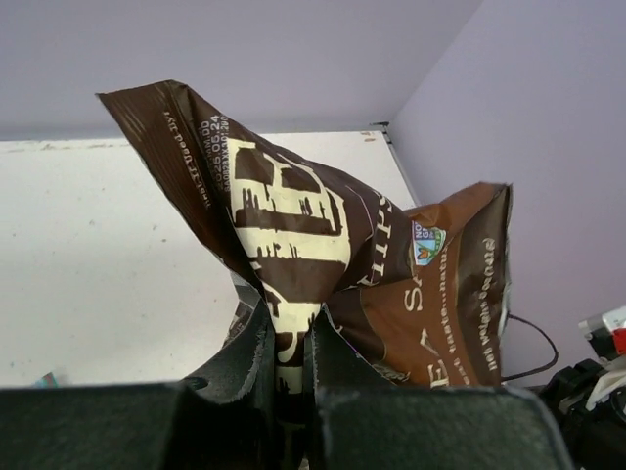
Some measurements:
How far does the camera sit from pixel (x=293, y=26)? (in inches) Roughly 24.1 inches
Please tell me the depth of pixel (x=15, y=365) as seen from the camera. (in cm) Roughly 47.8 centimeters
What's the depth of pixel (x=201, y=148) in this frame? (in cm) Roughly 11.7 centimeters
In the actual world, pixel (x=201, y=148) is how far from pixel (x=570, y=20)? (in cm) Roughly 71.6 centimeters
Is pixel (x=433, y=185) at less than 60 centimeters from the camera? No
